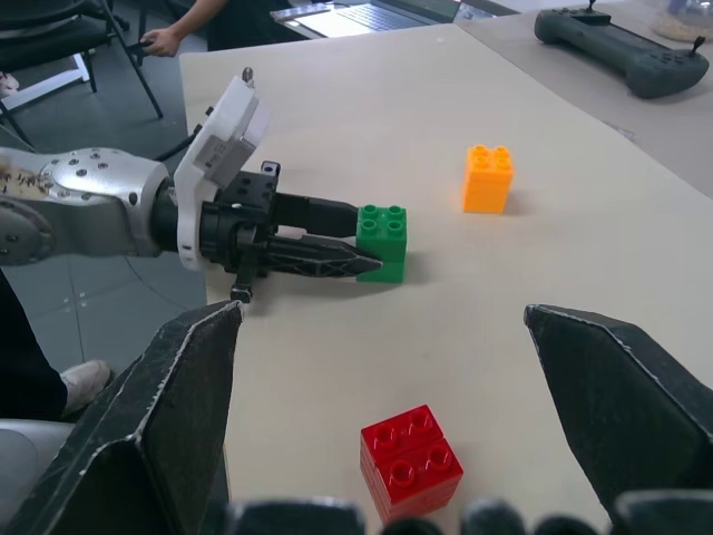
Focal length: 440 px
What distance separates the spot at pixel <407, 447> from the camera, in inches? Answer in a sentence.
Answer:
That's 7.0 inches.
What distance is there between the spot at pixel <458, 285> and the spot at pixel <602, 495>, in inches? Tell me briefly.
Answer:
Estimated: 8.4 inches.
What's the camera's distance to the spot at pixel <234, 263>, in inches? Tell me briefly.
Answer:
Roughly 10.4 inches.
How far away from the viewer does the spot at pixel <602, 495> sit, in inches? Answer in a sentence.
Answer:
I'd say 3.0 inches.
